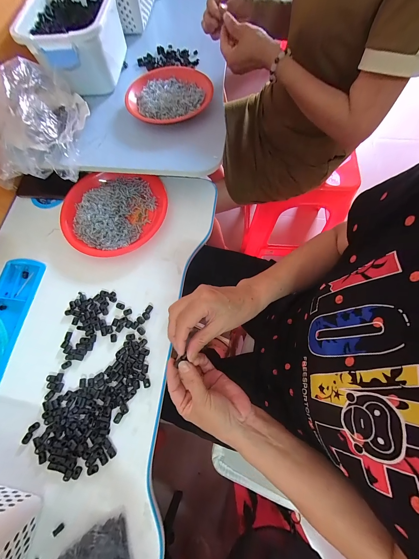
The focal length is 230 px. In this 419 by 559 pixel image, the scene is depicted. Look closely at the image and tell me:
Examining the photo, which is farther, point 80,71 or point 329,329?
point 80,71

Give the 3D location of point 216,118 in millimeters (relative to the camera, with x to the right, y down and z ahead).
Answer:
(14, -339, 482)

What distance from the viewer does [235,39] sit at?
19.54 inches

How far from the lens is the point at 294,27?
55.2 cm

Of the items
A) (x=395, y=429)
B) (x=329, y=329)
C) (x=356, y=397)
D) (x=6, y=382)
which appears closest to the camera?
(x=395, y=429)

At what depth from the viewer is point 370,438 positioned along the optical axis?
19.2 centimetres

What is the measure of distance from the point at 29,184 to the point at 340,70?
0.770 metres

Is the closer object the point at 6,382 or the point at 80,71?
the point at 6,382

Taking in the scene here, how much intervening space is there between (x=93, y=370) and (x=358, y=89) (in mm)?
689

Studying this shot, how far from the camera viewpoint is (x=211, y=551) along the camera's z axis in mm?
795

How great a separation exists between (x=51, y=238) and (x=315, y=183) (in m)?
0.706

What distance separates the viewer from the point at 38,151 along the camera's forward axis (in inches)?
19.01

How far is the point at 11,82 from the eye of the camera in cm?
43.6

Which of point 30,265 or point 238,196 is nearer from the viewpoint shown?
point 30,265

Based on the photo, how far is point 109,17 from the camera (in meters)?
0.571

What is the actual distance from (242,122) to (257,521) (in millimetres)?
1108

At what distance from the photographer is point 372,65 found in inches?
14.65

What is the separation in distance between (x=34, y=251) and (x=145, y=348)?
34.7 cm

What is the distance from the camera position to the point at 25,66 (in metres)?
0.463

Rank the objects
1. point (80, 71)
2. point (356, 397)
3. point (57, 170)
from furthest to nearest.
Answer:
point (80, 71), point (57, 170), point (356, 397)

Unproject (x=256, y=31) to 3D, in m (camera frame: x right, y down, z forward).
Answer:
(0.094, -0.492, 0.455)

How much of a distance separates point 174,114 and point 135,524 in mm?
742

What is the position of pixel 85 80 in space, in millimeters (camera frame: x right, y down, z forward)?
(-302, -483, 556)
